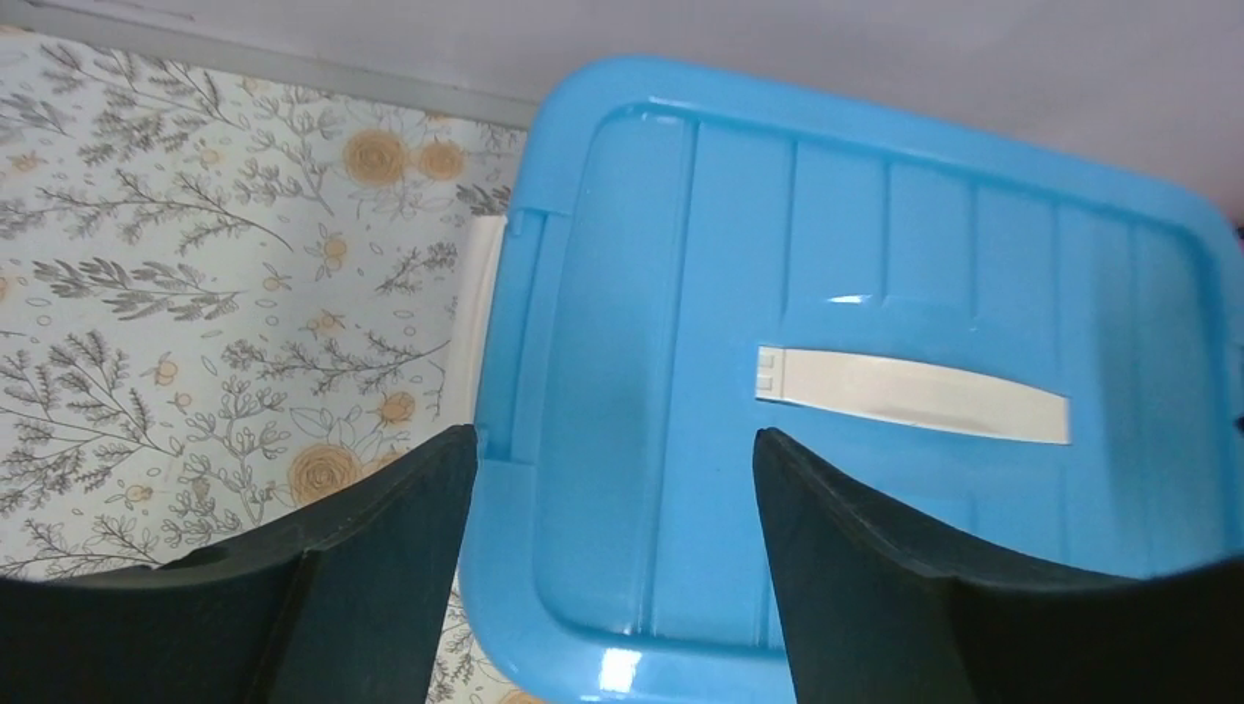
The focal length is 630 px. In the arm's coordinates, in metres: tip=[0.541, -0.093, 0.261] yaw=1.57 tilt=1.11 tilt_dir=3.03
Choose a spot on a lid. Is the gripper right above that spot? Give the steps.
Lid: at (880, 264)
Spot straight below the gripper: (575, 457)
Gap right in the image: about 0.120 m
Gap up in the image: about 0.078 m
Image right, in the arm's axes = (cos(yaw), sin(yaw)) = (cos(1.57), sin(1.57)) = (0.001, 1.000)
Image up, in the arm's axes = (-sin(yaw), cos(yaw)) = (-1.000, 0.001)
Move = gap right * image right + gap up * image up = 0.120 * (0.001, 1.000) + 0.078 * (-1.000, 0.001) = (-0.078, 0.120) m
Goal = tip + move = (0.541, -0.093) + (-0.078, 0.120) = (0.463, 0.027) m
Length of the move = sqrt((-0.078)^2 + 0.120^2) = 0.143 m
Lined up (within 0.02 m)? 0.143 >= 0.02, so no
